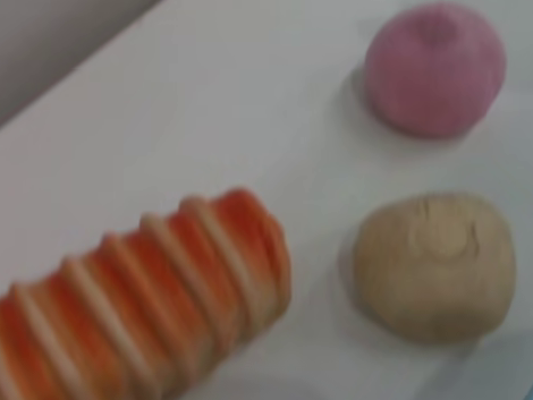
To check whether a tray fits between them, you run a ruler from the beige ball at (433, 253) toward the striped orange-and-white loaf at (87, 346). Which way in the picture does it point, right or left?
Left

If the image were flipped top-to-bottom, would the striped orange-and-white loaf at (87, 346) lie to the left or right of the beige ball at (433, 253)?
Left

